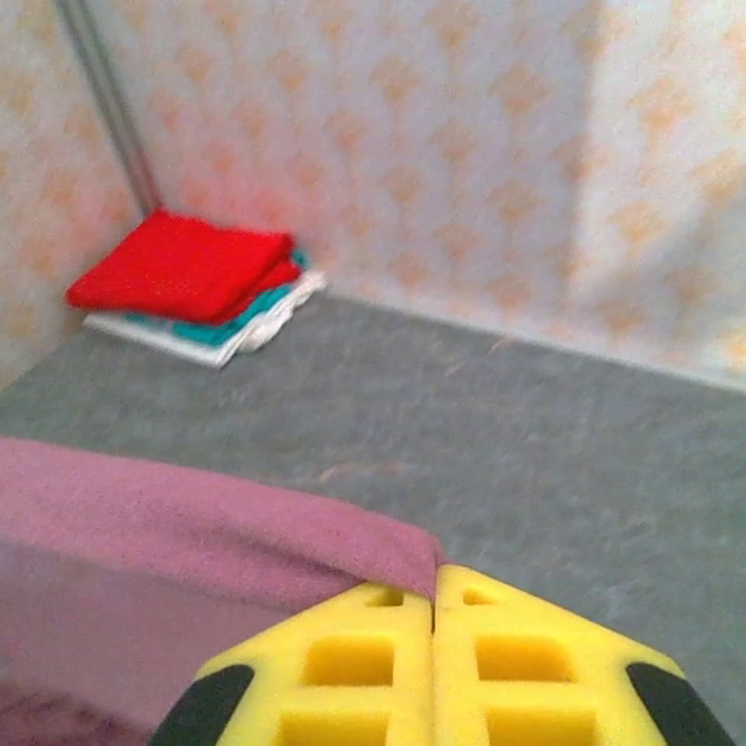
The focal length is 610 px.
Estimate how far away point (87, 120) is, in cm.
82.1
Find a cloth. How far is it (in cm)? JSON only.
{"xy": [177, 268], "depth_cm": 81.7}
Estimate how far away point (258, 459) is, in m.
0.640
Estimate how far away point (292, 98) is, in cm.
73.4
